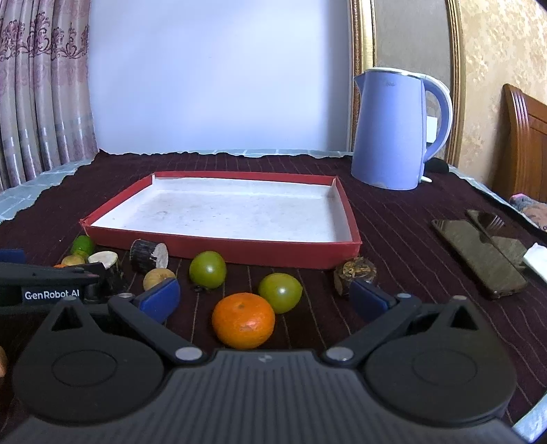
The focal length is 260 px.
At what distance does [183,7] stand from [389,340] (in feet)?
3.895

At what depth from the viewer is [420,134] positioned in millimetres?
423

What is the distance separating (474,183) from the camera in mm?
513

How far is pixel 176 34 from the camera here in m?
0.784

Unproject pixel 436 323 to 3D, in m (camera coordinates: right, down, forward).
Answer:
(0.050, 0.031, 0.063)

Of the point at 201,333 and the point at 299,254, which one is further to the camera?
the point at 299,254

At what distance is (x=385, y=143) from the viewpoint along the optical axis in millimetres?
436

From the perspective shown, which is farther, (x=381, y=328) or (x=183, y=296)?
(x=183, y=296)

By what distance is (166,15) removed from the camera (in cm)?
74.2

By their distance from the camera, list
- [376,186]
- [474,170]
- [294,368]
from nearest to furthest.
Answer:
[294,368], [376,186], [474,170]

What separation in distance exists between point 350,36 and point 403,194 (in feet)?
1.939

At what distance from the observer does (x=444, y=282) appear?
0.217 metres

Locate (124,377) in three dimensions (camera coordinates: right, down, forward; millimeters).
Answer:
(-33, 35, 43)

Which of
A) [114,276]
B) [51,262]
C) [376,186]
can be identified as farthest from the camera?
[376,186]

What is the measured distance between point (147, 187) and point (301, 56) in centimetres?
72.5

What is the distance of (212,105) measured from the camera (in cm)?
91.5

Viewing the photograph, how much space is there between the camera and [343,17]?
679 millimetres

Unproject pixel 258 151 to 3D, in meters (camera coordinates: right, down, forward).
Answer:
(-0.041, -0.199, 0.708)

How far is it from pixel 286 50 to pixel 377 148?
1.958 feet

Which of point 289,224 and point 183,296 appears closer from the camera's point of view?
point 183,296

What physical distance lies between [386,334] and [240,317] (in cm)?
11.7

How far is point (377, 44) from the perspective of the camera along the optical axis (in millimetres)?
631

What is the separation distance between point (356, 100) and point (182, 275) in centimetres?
74.4
